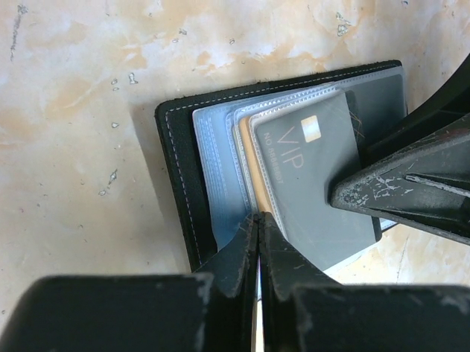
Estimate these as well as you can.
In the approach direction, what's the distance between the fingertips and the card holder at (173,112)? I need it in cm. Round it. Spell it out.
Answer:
Two centimetres
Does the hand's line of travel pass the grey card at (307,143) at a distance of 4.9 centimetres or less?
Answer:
Yes
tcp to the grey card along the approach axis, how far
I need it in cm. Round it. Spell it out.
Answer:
Three centimetres
